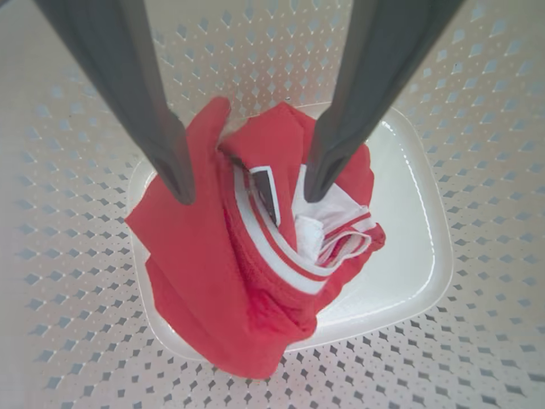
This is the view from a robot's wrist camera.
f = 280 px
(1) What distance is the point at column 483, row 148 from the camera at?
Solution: around 18.7 cm
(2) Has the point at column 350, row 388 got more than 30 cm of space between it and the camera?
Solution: no
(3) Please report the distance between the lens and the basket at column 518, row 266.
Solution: around 17.1 cm
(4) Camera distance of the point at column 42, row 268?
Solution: around 14.0 cm
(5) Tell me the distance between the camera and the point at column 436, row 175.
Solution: around 22.5 cm
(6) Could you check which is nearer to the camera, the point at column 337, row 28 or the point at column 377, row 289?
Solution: the point at column 337, row 28
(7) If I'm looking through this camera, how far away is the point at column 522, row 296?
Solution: around 16.5 cm
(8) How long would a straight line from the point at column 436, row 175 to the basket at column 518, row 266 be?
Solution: around 8.2 cm
